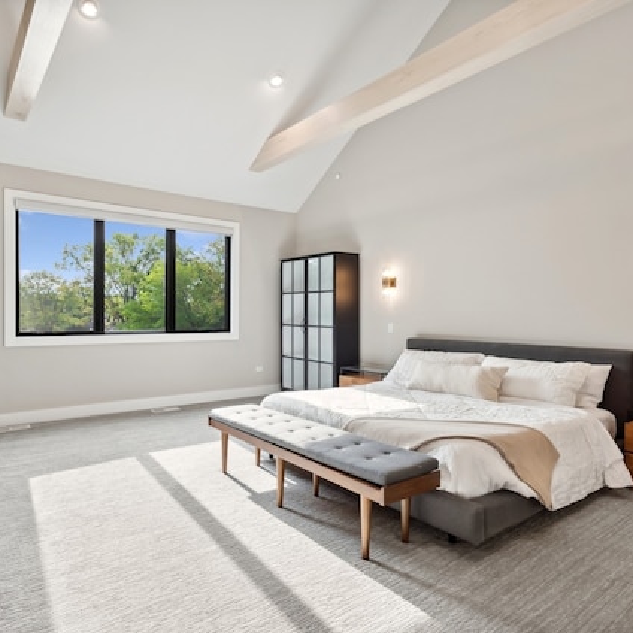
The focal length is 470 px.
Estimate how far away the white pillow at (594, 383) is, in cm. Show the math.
Endpoints: (600, 364), (588, 407)
True size ≈ 35.2 cm
Size in pixels = √((600 − 588)² + (407 − 364)²) = 45 px
Distance = focal length × true size ÷ size in pixels = 470 × 35.2 ÷ 45 = 367.6 cm
